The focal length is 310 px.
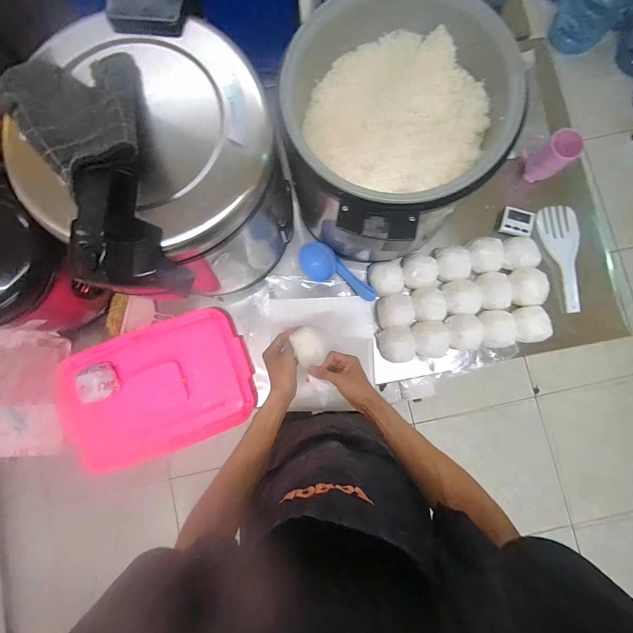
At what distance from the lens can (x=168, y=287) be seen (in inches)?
17.63

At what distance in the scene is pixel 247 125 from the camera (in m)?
0.421

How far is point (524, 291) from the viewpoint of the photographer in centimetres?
68.6

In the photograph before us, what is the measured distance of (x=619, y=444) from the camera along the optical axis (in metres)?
1.463

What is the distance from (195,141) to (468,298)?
2.029 feet

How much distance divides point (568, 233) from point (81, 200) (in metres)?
0.935

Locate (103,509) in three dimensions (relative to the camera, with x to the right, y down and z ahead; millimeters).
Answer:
(-1021, 923, 1463)

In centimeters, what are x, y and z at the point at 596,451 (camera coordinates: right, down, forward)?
(138.2, 66.7, 150.8)

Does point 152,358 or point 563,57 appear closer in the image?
point 152,358

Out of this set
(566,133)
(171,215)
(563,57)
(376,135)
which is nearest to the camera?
(171,215)

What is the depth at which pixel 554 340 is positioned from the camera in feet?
2.439

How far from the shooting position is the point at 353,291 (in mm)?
739

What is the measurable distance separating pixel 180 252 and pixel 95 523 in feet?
5.634

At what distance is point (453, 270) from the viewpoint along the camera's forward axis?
0.703m

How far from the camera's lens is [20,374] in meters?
0.633

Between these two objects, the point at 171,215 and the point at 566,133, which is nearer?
the point at 171,215

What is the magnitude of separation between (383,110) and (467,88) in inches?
5.41

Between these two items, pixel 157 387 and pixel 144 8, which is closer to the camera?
pixel 144 8

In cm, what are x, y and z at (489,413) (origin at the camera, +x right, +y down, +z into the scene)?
(89.2, 49.8, 156.8)

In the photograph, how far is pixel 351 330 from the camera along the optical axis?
73.1 centimetres

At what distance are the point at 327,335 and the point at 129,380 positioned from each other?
0.488 m

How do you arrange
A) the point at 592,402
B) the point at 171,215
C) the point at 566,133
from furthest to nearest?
the point at 592,402 > the point at 566,133 > the point at 171,215

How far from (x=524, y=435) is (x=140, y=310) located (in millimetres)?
1701
